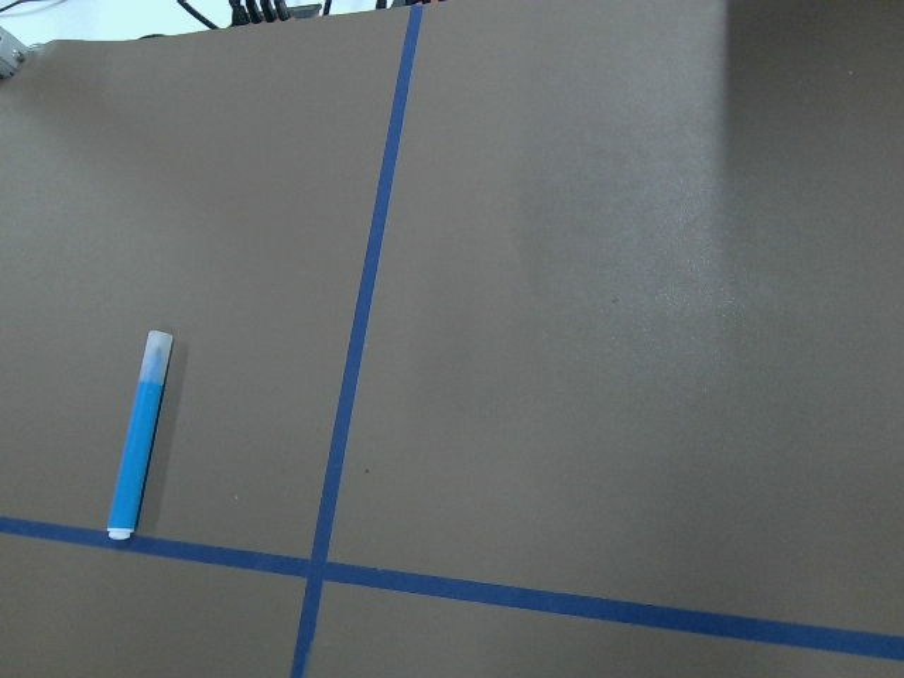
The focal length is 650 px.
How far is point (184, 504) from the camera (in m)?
0.41
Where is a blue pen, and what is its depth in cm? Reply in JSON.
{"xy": [139, 438], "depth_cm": 41.6}
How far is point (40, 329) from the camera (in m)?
0.48
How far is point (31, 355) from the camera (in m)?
0.48
